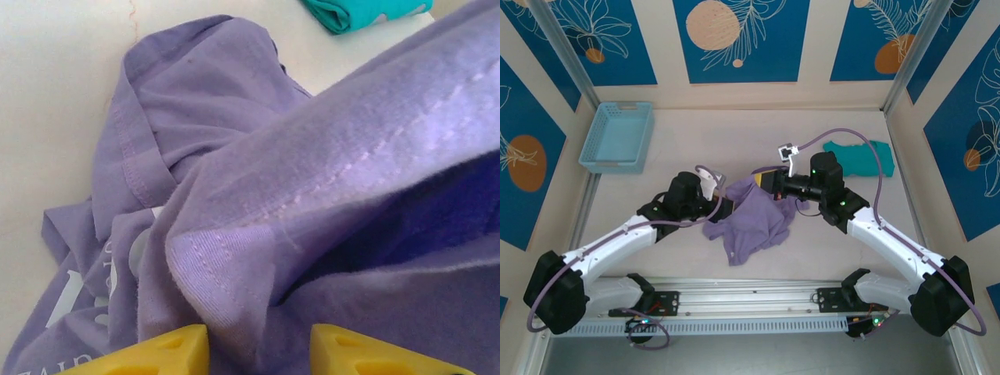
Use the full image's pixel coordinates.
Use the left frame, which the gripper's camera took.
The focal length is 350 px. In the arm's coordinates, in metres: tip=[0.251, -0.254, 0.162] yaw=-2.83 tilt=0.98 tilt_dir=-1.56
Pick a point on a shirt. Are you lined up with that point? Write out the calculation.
Shirt: pixel (227, 266)
Going straight down, the gripper lands at: (254, 343)
Error right in the image ≈ -0.014 m
Error up in the image ≈ 0.016 m
Image right, in the arm's axes = (cos(yaw), sin(yaw)) = (cos(-2.83), sin(-2.83)) = (-0.952, -0.307)
Image up, in the arm's axes = (-sin(yaw), cos(yaw)) = (0.307, -0.952)
Move = error right × image right + error up × image up = -0.014 × (-0.952, -0.307) + 0.016 × (0.307, -0.952) = (0.018, -0.011) m
New position = tip + move = (0.251, -0.254) + (0.018, -0.011) = (0.269, -0.265) m
Length of the move = √(0.018² + (-0.011)²) = 0.021 m
Lined up (within 0.02 m)? 0.021 ≥ 0.02, so no
